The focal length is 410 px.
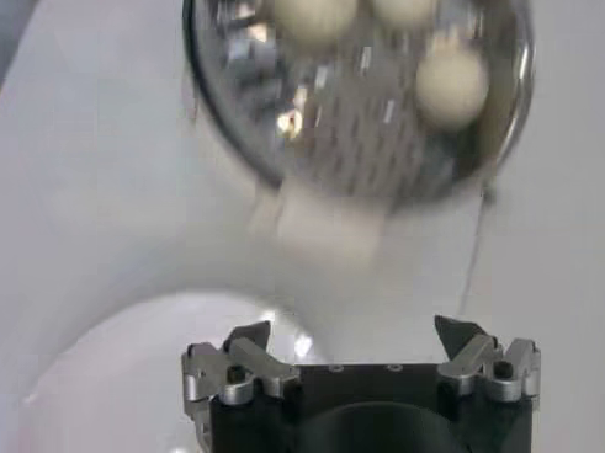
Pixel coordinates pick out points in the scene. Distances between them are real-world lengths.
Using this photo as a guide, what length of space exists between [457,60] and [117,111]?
346mm

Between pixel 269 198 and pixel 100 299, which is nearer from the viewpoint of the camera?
pixel 269 198

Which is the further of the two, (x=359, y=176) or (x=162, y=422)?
(x=162, y=422)

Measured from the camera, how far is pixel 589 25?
1.752 ft

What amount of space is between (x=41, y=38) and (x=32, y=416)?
14.06 inches

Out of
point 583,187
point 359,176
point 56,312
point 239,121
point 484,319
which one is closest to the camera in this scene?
point 239,121

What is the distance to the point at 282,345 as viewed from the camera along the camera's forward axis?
46.0 cm

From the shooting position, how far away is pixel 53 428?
38.8 centimetres

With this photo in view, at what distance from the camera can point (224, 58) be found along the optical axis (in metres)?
0.323

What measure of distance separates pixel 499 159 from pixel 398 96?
112mm

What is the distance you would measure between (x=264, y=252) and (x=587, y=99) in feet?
1.526

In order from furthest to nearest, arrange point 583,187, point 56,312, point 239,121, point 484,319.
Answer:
point 484,319
point 583,187
point 56,312
point 239,121

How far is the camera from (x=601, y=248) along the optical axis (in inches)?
16.61

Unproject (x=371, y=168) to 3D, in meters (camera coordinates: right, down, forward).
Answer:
(0.064, -0.054, 0.370)

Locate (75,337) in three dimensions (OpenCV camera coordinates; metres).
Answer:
(-0.219, 0.108, 0.410)

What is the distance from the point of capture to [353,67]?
0.367 m

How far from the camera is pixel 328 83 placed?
35.7 centimetres

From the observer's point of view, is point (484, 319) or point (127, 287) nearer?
point (127, 287)

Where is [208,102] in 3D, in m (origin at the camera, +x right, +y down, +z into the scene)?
(-0.069, -0.092, 0.310)

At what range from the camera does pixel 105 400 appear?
40.8cm

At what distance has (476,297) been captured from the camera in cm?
55.3

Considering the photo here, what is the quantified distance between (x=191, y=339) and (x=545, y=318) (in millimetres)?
400

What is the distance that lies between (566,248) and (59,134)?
22.19 inches
